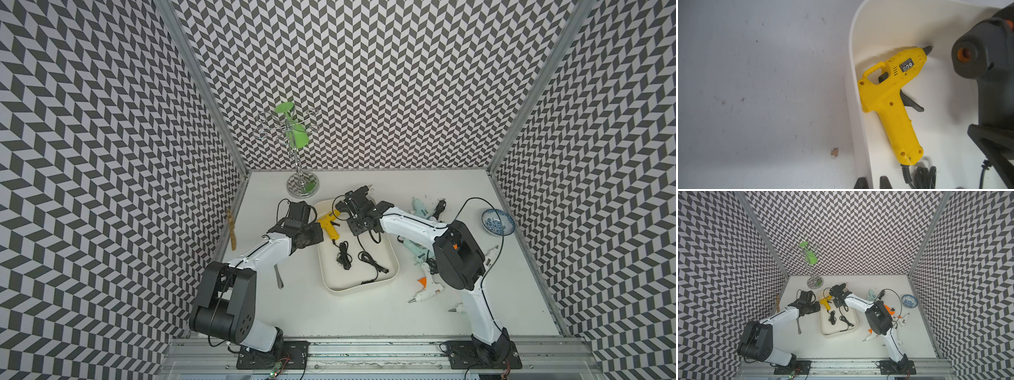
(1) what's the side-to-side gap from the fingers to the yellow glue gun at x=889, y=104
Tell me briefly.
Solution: About 0.035 metres right, I think.
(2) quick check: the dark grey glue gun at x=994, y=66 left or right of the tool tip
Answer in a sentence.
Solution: I'd say right.
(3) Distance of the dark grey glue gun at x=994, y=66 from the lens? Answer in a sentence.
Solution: It's 0.105 metres away.
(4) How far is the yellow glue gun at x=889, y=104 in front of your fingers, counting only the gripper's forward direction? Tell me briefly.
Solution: 0.067 metres from the fingertips.
